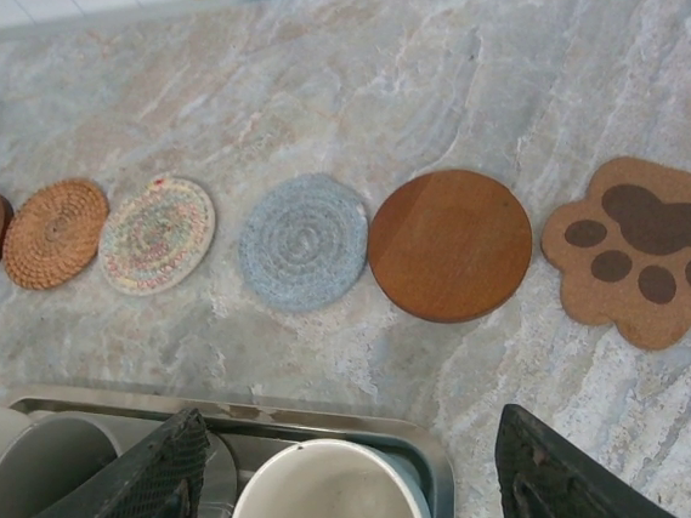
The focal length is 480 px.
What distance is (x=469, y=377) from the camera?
0.297 meters

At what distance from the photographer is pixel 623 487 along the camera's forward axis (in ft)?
0.205

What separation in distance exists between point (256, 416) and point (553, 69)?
334 millimetres

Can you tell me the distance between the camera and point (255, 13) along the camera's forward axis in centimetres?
46.8

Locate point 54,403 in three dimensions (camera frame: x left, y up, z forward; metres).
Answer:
(0.221, -0.109, 0.354)

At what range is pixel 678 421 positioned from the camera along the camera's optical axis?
26.2 centimetres

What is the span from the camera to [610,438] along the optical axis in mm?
267

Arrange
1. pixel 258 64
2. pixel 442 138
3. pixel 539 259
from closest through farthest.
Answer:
pixel 539 259
pixel 442 138
pixel 258 64

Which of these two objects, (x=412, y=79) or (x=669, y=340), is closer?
(x=669, y=340)

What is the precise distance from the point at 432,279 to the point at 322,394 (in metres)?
0.106

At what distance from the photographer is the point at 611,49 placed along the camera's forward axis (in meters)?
0.357

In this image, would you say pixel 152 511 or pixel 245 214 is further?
pixel 245 214

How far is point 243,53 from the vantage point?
1.481ft

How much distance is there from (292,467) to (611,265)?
0.225 metres

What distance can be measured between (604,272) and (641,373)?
62mm

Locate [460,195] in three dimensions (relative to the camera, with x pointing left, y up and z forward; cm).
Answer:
(-8.0, 4.4, 33.1)

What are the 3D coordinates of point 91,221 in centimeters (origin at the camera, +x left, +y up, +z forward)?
(22.3, 3.3, 41.4)

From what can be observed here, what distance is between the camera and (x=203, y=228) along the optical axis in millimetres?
376

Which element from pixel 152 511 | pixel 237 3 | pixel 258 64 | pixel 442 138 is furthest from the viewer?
pixel 237 3

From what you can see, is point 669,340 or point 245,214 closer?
point 669,340

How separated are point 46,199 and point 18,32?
11.90 inches

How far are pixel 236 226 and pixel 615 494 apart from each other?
1.140 feet

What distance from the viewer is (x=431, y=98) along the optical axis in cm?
38.0
